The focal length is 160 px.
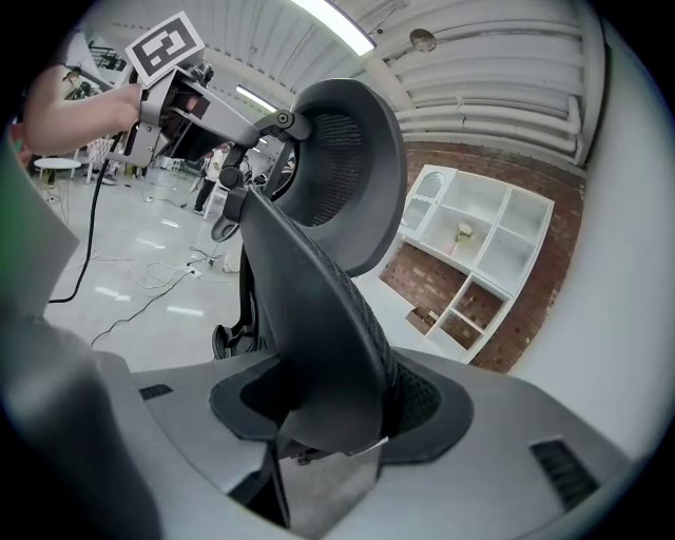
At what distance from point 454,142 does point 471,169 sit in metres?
0.47

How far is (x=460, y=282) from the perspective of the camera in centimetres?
104.3

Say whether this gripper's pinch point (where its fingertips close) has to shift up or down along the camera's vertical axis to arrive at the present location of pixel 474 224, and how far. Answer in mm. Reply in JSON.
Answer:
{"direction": "up", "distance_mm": 344}

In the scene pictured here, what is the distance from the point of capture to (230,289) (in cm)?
143.1

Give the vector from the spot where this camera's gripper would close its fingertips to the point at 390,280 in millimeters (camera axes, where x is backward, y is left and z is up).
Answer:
(-1372, -496, -66)

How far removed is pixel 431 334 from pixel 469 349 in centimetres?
31.1

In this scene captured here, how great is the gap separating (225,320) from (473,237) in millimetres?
1959

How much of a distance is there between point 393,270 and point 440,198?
29.51 inches

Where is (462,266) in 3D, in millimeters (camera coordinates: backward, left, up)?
(-847, -763, 8)

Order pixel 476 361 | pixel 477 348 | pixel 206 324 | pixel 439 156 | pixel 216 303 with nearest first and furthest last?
pixel 477 348
pixel 476 361
pixel 206 324
pixel 216 303
pixel 439 156

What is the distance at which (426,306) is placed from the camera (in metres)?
1.19

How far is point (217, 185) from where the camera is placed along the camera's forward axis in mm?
2354

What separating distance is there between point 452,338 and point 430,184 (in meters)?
1.19

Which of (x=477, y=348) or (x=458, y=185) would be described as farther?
(x=458, y=185)

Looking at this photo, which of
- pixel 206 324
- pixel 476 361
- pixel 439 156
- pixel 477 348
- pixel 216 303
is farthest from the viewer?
pixel 439 156

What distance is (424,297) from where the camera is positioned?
3.988ft

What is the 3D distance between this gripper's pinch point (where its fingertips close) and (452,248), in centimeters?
123.8

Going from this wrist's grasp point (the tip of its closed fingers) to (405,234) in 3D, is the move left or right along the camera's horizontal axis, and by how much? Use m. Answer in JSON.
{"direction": "right", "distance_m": 0.505}

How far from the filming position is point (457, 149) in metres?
1.21

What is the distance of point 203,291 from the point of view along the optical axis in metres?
1.17

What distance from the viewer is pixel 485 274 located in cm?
71.1

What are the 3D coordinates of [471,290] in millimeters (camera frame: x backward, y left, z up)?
(-964, -969, -169)

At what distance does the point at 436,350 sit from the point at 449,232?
2.736 ft

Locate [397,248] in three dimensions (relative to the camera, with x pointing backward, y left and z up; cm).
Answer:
(-148.0, -55.4, 18.5)

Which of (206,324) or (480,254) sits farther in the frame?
(206,324)

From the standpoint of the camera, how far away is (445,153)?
4.286 ft

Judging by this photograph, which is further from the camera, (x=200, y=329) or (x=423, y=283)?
(x=423, y=283)
